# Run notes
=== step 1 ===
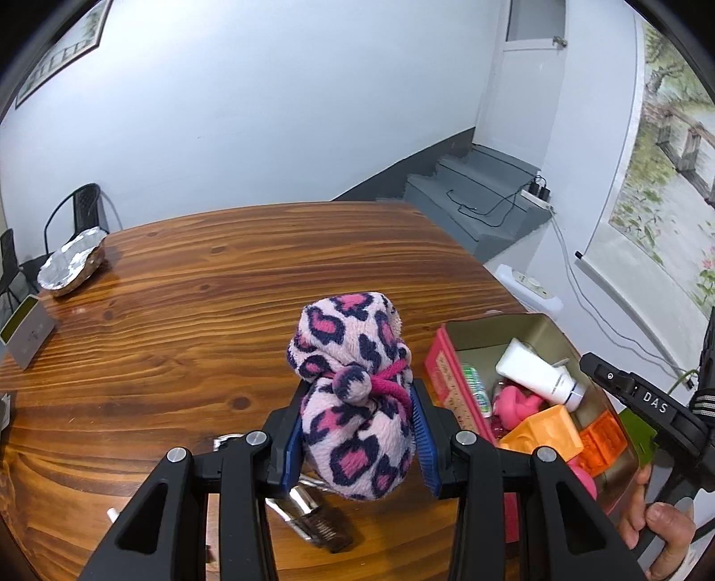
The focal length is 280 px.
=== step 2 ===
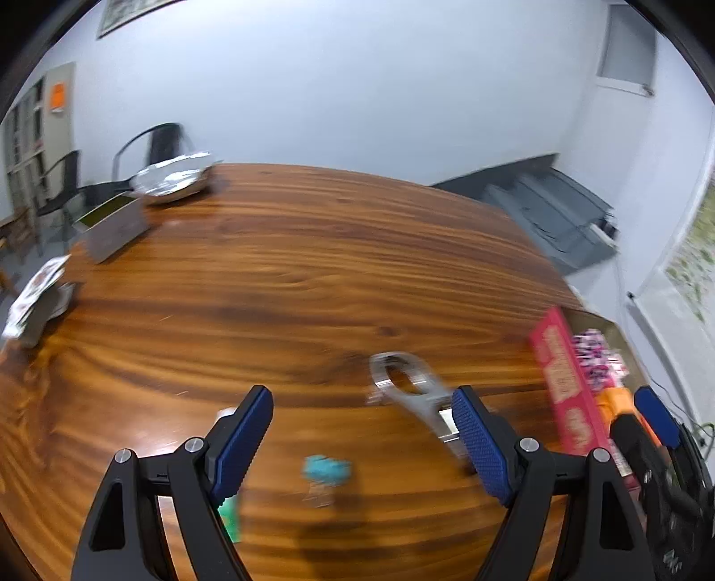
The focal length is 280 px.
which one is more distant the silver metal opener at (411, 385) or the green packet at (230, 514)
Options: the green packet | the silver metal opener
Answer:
the silver metal opener
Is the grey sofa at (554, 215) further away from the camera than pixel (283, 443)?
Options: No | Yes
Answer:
Yes
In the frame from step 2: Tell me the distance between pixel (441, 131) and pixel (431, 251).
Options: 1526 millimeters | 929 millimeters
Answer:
1526 millimeters
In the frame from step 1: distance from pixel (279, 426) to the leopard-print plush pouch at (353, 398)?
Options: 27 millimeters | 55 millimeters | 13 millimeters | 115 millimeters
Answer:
27 millimeters
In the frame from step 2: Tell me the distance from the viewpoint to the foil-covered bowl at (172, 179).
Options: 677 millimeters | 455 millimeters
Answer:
455 millimeters
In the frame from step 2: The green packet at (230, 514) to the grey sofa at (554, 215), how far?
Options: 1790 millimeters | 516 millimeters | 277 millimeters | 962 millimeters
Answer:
1790 millimeters
